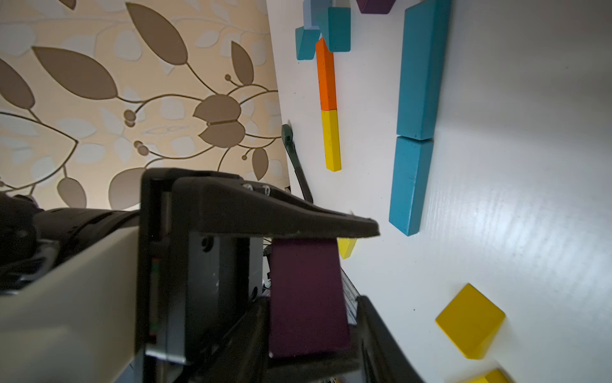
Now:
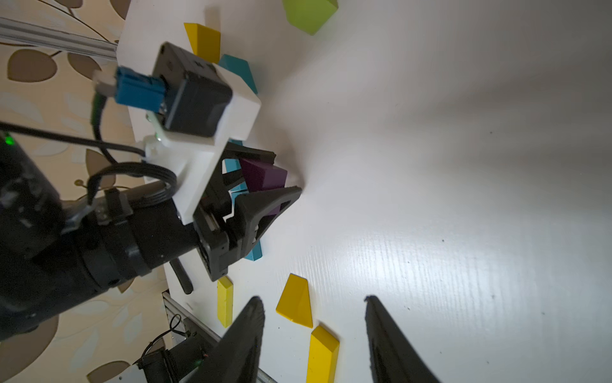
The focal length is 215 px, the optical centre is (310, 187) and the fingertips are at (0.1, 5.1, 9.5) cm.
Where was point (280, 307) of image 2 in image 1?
[444, 321]
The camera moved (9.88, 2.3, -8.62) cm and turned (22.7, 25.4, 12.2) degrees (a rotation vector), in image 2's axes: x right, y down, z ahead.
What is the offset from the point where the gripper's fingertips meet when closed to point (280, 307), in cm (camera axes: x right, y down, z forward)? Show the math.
Same point in image 1: (444, 321)
Lens distortion: small
Without the rotation = (444, 321) rotated by (-22.7, -25.4, -12.2) degrees = (394, 401)
Parallax in x = 394 − 280 = 114 px
Pixels from centre = 394 − 310 = 84 px
Depth = (focal length × move right − pixels from centre × move ahead) / parallax = (215 × 9.88 − 84 × (-8.62)) / 114 = (2124.2 − (-724.08)) / 114 = 2848.28 / 114 = 25.0 cm
Right of the camera ≈ -3.4 cm
Down from the camera ≈ 13.0 cm
Offset = (right, down, depth) − fingertips = (-3.4, 13.0, 25.0) − (0.1, 5.1, 9.5) = (-3.5, 7.9, 15.5) cm
Would closing now pinch that exact spot? no
